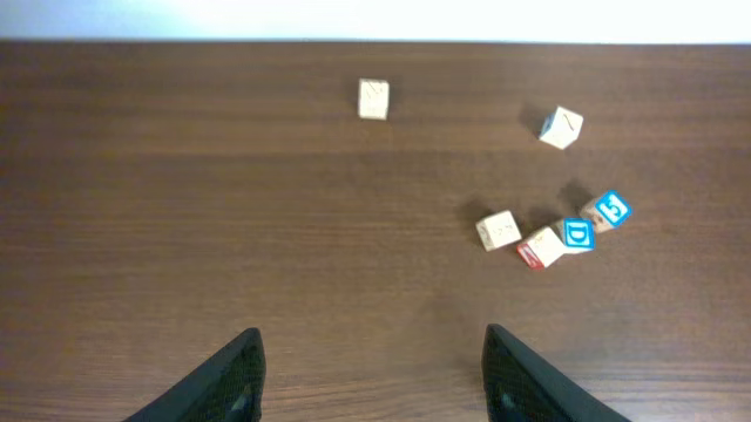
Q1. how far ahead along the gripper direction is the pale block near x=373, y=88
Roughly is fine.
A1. Around 0.36 meters

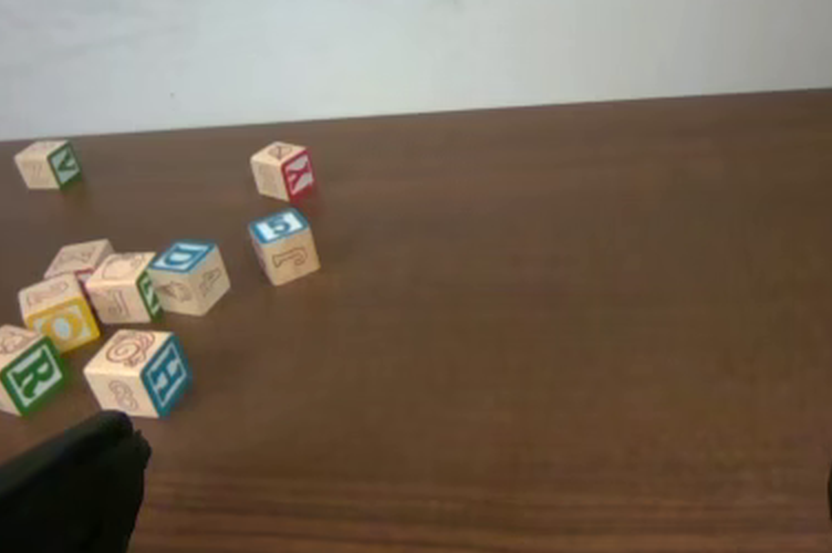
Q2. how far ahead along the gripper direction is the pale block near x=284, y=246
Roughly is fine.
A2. Around 0.30 meters

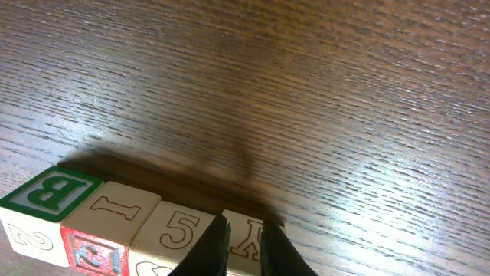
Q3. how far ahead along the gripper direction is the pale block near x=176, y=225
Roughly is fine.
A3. Around 0.01 meters

